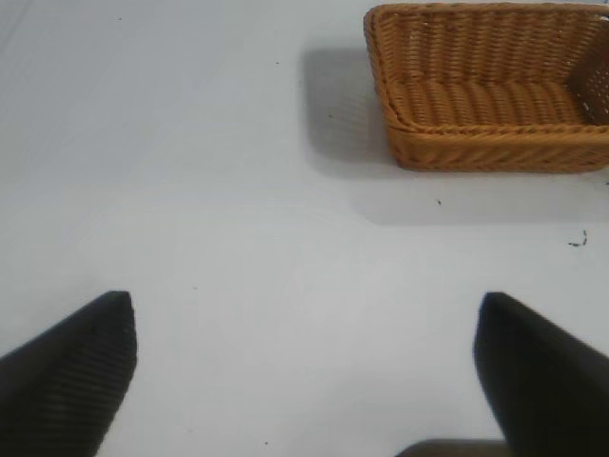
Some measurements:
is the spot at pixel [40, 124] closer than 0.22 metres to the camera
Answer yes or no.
no

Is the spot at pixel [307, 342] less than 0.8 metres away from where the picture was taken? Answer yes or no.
yes

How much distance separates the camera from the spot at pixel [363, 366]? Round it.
0.34 metres

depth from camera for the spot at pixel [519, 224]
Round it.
0.42 metres

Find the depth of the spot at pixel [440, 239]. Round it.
0.41 metres

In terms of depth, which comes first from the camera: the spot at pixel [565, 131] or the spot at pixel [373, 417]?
the spot at pixel [373, 417]

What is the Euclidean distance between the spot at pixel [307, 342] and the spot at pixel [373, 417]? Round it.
0.07 metres

